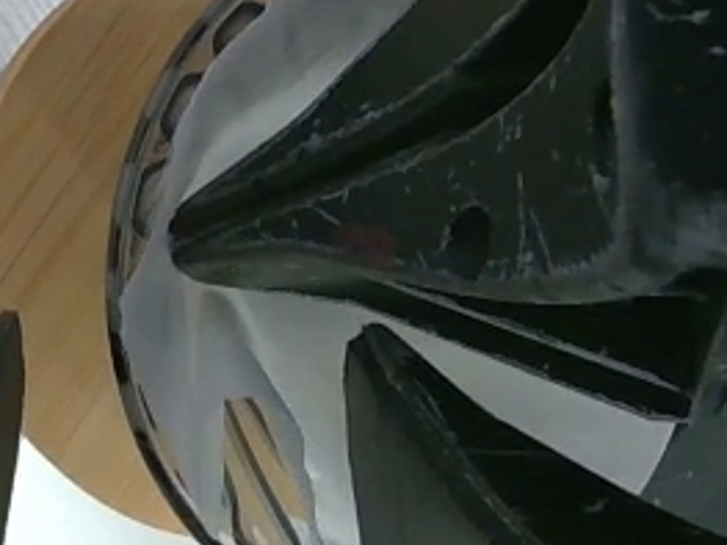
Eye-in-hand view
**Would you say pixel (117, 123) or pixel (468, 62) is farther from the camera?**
pixel (117, 123)

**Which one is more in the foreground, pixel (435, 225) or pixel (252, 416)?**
pixel (435, 225)

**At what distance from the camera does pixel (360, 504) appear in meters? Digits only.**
0.134

